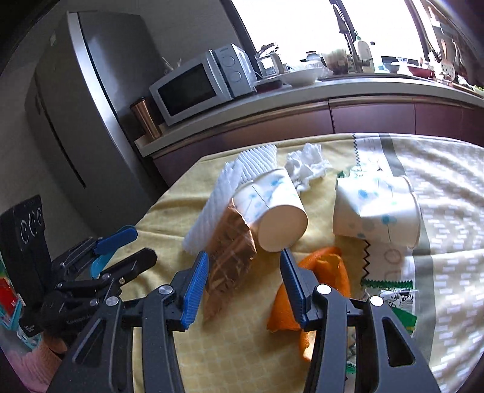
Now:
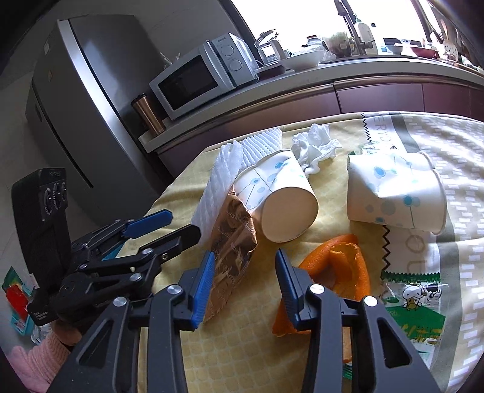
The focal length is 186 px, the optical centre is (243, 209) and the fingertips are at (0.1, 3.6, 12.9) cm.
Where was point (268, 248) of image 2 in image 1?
[263, 256]
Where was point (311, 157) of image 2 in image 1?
[303, 175]
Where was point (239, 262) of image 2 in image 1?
[239, 267]
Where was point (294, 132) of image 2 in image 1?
[289, 150]
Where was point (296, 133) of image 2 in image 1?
[290, 151]
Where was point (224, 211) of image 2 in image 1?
[224, 222]
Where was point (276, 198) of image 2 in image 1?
[271, 214]
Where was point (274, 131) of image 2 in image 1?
[269, 147]
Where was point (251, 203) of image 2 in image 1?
[249, 217]
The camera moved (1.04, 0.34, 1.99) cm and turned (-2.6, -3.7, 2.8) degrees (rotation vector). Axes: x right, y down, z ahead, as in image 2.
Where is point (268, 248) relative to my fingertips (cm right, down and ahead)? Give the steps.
In image 1: (263, 256)
Lens distortion: small
Without the rotation = (263, 256) rotated by (2.6, 3.7, -2.8) degrees = (277, 246)
Shift in x = 277 - 268 = 9 px, too small to triangulate
Estimated depth ~ 16.3 cm
Right of the camera = (x - centre x) * depth / focal length = (268 - 243) * 16.3 / 186 = 2.2 cm
Down from the camera = (y - centre y) * depth / focal length = (248 - 209) * 16.3 / 186 = 3.4 cm
From the fingertips = (right, down, depth) - fingertips = (2.2, 3.4, 16.3) - (0.1, 3.6, 12.9) = (2.1, -0.2, 3.4) cm
If I closed now, would that point be between the fingertips? no
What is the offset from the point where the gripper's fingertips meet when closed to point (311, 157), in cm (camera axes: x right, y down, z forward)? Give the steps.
In image 1: (303, 175)
Lens distortion: small
Without the rotation = (303, 175) rotated by (2.6, 3.7, -2.8) degrees = (315, 162)
Shift in y = 162 - 157 = 5 px, too small to triangulate
Estimated depth ~ 20.6 cm
Right of the camera ~ 8.1 cm
Down from the camera ~ -6.2 cm
From the fingertips = (right, down, depth) - fingertips = (8.1, -6.2, 20.6) - (0.1, 3.6, 12.9) = (8.0, -9.8, 7.7) cm
If I closed now, would that point be between the fingertips? no
